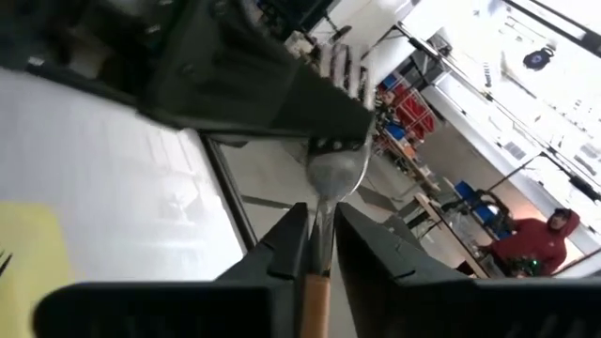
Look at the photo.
Report the distance the orange-handled fork at (331, 174) lies ahead of the fingertips along the gripper's heading. Answer in inches.
Roughly 0.2 inches
Homework: in the wrist camera image, how far above or below the gripper axis is the orange-handled fork at (331, 174)? Answer in inches.
0.6 inches up
